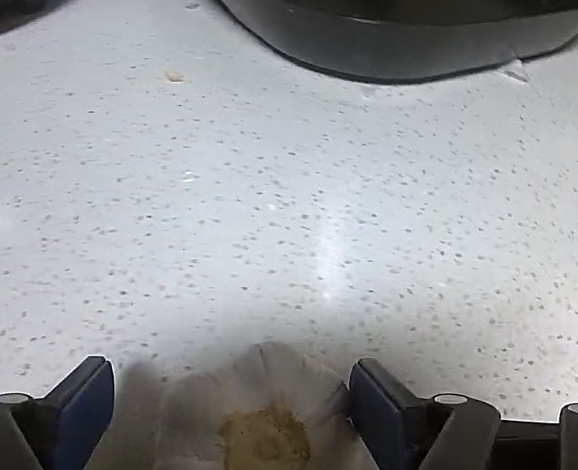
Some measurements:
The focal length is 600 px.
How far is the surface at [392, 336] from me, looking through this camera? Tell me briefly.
Looks like 0.209 metres.
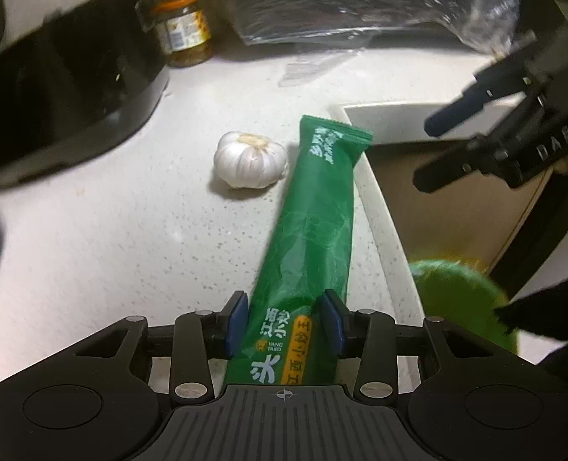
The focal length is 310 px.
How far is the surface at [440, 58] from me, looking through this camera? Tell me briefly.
Looks like 0.395 metres.
